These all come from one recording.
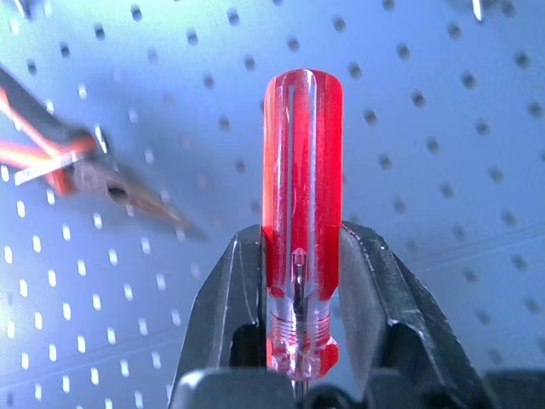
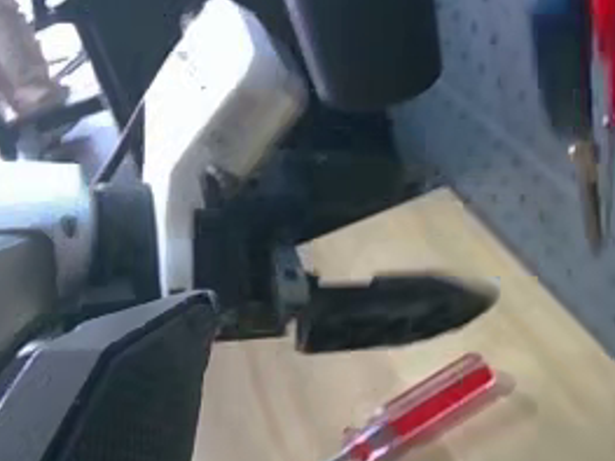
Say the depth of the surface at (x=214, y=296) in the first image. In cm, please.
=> 7 centimetres
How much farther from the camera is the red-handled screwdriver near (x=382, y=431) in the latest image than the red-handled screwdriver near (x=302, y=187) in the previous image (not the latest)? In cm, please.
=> 35 centimetres
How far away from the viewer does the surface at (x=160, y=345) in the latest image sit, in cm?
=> 9 centimetres
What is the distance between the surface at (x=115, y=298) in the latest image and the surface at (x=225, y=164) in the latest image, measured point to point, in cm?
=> 6 centimetres
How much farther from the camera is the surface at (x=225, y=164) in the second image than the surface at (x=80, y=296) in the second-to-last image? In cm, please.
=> 12 centimetres
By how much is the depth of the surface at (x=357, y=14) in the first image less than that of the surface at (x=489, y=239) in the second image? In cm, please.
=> 41 centimetres
